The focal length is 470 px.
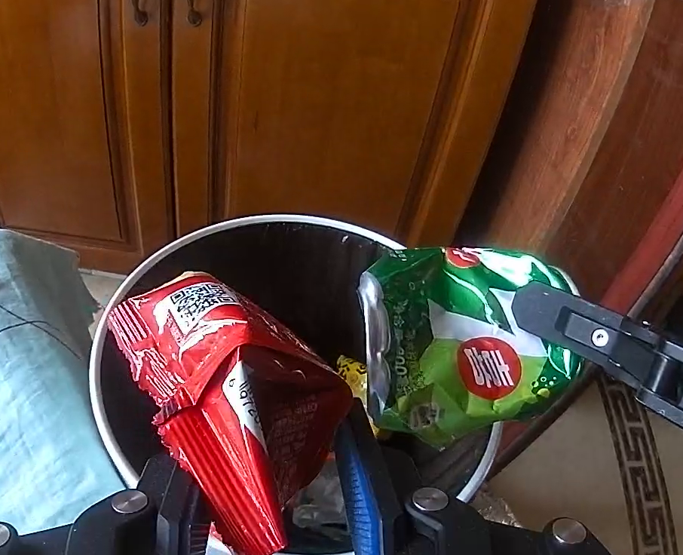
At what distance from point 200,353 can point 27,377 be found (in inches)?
6.30

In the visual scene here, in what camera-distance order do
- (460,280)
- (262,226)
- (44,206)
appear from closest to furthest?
(460,280), (262,226), (44,206)

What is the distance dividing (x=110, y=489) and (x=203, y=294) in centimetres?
11.7

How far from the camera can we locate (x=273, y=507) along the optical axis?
2.99 inches

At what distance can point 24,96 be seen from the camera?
0.54m

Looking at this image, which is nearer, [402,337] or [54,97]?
[402,337]

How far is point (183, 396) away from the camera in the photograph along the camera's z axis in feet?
0.29

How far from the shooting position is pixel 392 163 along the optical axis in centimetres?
64.1

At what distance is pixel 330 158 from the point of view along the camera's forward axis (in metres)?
0.64

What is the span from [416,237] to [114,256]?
0.52 meters

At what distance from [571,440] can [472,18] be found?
74.8 cm

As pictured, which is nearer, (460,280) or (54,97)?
(460,280)

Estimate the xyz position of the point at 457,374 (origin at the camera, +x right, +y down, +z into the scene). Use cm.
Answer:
(4.1, 3.3, 15.5)

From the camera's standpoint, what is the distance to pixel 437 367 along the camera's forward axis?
0.507 feet

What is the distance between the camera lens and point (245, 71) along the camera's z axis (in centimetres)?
54.6

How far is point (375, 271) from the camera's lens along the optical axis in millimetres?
157

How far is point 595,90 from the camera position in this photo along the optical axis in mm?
467

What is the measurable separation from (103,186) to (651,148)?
0.75m

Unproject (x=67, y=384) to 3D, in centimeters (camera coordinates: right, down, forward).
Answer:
(-13.5, 5.3, 19.8)

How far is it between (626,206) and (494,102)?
0.809ft

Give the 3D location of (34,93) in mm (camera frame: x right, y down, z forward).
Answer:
(-438, -279, 534)

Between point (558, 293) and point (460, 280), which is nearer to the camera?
point (558, 293)

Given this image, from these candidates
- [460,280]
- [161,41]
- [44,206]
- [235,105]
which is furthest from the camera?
[44,206]
